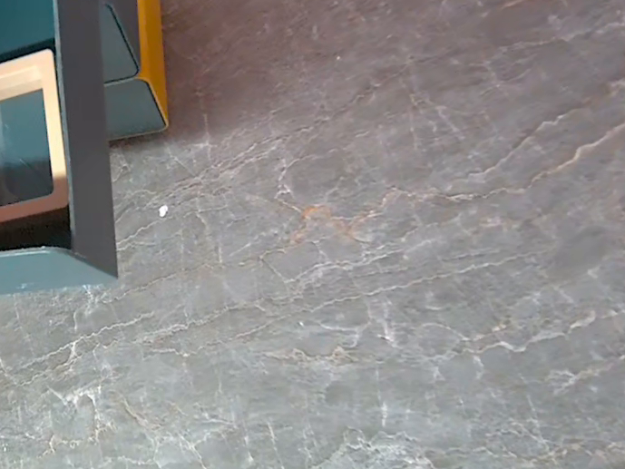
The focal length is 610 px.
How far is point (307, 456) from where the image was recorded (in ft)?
1.226

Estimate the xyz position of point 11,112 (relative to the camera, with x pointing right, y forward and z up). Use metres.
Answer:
(-0.138, 0.259, 0.054)

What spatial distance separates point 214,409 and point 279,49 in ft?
0.757

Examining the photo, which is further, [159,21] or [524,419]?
[159,21]

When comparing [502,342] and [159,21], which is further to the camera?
[159,21]

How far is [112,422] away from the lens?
1.221 ft

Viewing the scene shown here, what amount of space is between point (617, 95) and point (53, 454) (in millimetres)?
391

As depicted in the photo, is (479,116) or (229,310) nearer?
(229,310)

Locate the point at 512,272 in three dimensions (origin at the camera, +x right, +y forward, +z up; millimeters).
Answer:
(102, 404, -19)

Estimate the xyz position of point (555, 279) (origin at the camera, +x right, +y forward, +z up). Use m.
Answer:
(0.122, 0.403, -0.023)

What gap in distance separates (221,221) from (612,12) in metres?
0.256

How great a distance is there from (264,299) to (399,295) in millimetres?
77

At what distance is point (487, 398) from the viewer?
1.265ft

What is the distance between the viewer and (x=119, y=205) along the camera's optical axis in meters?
0.409

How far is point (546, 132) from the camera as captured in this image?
42.5 cm

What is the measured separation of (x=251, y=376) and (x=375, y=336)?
0.246ft

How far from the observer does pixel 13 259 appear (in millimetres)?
192

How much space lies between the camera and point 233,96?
16.93 inches

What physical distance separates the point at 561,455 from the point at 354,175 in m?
0.175

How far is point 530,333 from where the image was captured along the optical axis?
0.395 meters

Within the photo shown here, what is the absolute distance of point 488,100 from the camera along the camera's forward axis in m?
0.430
